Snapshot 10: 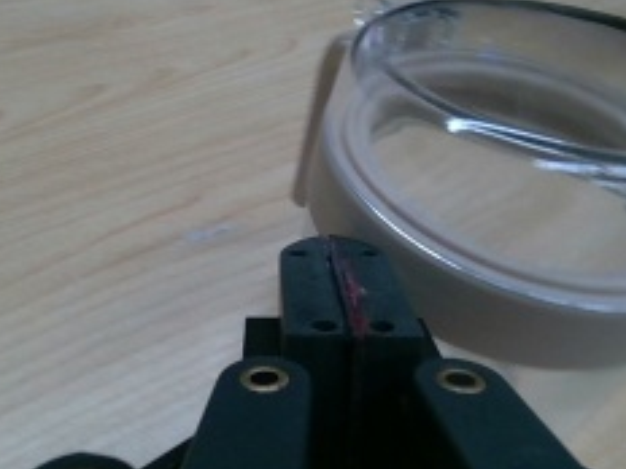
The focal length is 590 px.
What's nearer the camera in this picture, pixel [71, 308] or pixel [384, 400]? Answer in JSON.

{"answer": "pixel [384, 400]"}

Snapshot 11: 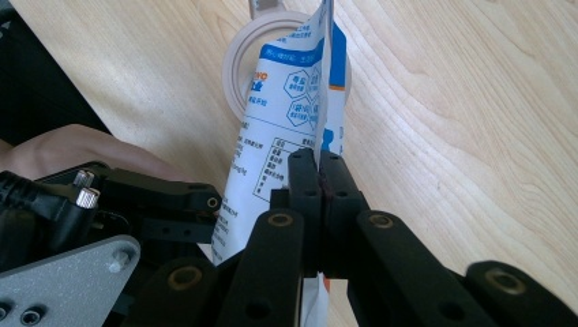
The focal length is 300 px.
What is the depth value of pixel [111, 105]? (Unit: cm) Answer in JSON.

{"answer_cm": 26.5}

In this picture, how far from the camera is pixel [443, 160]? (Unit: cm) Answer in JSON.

{"answer_cm": 28.1}

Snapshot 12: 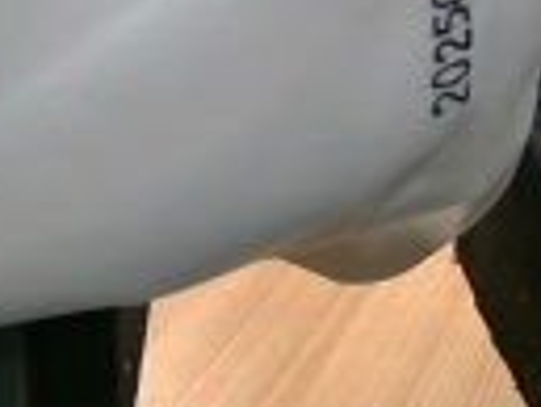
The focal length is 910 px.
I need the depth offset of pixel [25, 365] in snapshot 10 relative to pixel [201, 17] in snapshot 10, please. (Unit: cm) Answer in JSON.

{"answer_cm": -17.9}

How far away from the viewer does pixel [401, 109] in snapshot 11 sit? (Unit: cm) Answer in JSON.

{"answer_cm": 27.7}

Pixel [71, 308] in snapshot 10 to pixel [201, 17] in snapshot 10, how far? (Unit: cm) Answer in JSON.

{"answer_cm": 22.3}

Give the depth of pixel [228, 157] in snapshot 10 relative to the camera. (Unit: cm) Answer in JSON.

{"answer_cm": 25.5}

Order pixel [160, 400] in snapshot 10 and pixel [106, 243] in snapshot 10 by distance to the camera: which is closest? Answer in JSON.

{"answer": "pixel [160, 400] in snapshot 10"}

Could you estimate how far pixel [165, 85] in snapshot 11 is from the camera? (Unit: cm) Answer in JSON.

{"answer_cm": 26.7}

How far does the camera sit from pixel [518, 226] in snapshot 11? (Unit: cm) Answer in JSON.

{"answer_cm": 28.7}

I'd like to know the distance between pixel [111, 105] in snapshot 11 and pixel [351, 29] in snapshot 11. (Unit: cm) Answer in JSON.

{"answer_cm": 22.9}

